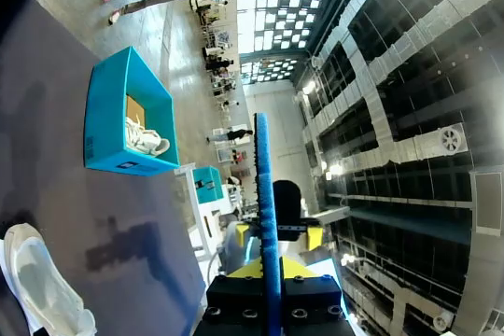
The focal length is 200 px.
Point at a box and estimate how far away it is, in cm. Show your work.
Pixel: (206, 176)
Endpoints: (205, 167), (211, 200)
Size in pixels = sqrt((211 - 205)^2 + (200 - 167)^2) = 34 px
True size: about 26.9 cm
Distance from the camera = focal length * true size / size in pixels = 200 * 26.9 / 34 = 158.2 cm
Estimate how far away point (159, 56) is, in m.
2.510
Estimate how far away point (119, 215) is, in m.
0.408
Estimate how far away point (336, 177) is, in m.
8.634
